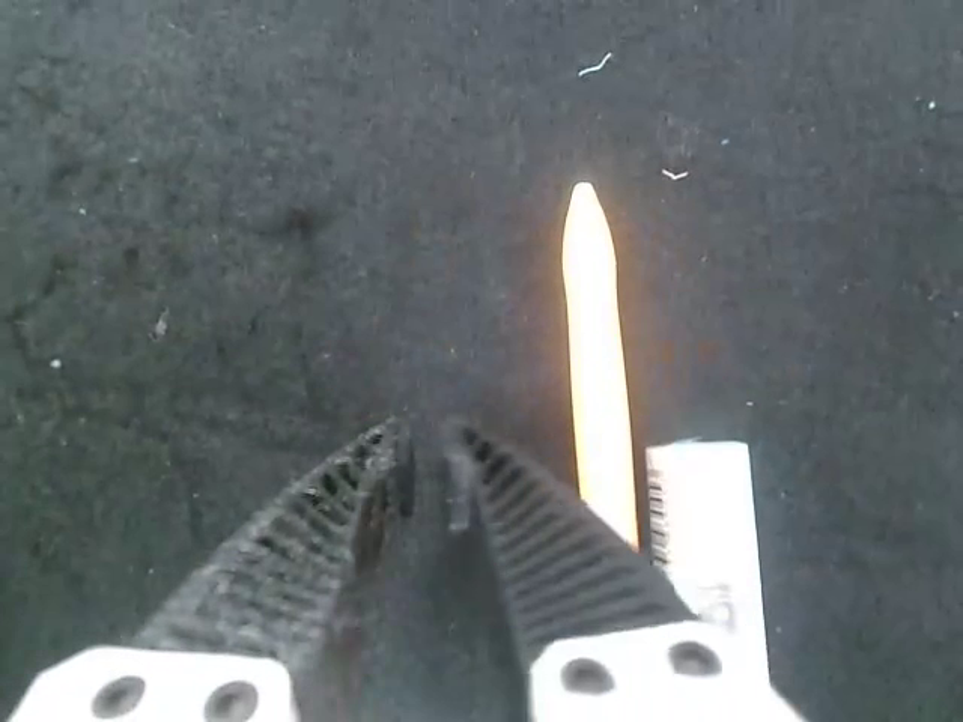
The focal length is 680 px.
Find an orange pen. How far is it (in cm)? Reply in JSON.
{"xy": [593, 346], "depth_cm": 13.8}
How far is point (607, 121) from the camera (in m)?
0.158
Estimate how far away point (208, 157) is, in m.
0.156
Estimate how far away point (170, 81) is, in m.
0.159
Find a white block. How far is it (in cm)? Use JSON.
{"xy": [704, 525], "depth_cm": 13.1}
